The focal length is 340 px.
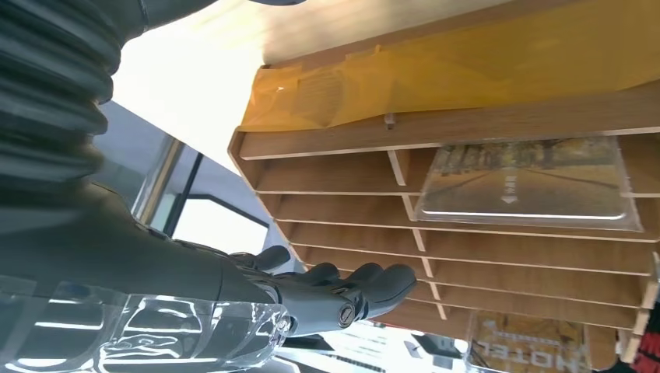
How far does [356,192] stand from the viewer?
19.5 cm

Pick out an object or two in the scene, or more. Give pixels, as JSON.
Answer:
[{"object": "card", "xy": [525, 186]}]

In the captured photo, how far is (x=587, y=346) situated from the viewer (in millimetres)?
186

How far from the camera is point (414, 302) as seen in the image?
266 mm
